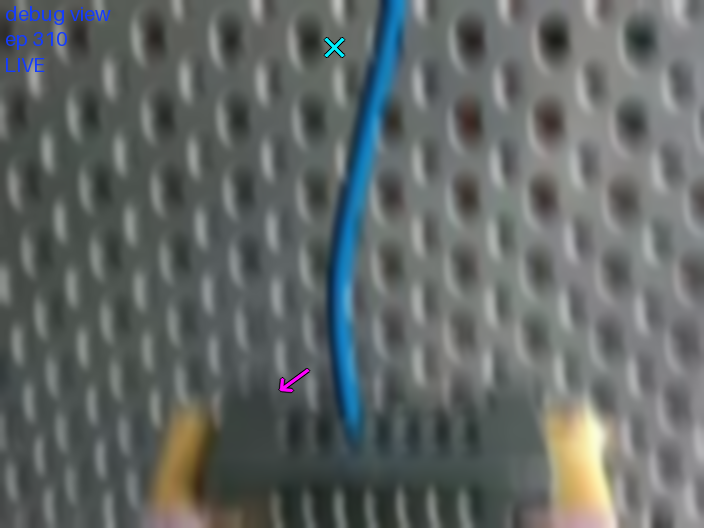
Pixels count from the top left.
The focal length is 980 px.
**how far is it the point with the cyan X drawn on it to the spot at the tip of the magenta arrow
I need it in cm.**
10

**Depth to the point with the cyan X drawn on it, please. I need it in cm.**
25

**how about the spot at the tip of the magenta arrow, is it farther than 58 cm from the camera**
No

